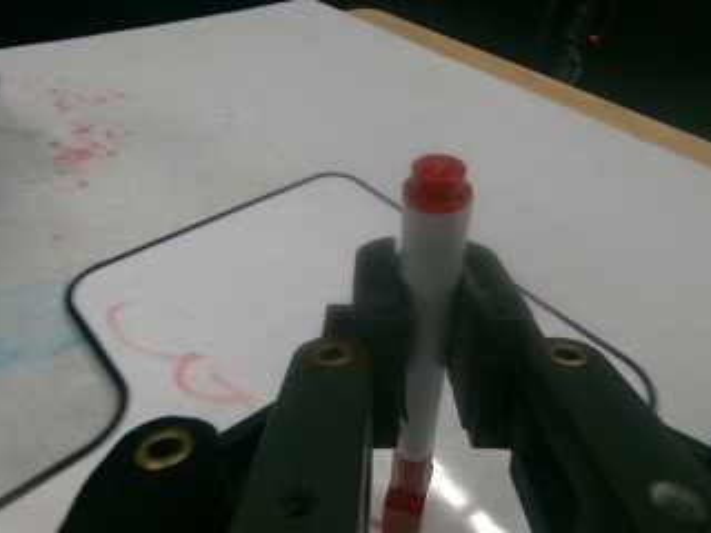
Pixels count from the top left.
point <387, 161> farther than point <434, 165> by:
23.0 cm
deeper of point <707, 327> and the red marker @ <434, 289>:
Point <707, 327>
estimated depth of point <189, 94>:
35.6 cm
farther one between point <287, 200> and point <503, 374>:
Point <287, 200>
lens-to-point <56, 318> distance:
20.1 cm
